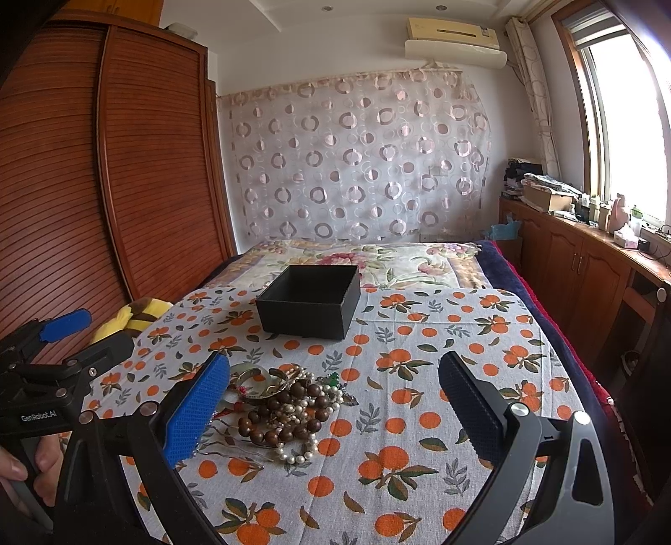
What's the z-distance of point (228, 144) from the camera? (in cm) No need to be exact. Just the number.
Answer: 204
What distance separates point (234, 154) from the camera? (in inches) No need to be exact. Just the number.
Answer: 82
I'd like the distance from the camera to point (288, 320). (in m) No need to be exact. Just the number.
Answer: 0.35
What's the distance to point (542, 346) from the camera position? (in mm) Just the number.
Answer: 263
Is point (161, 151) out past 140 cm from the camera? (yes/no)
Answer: No.
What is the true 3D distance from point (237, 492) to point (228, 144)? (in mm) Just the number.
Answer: 2567
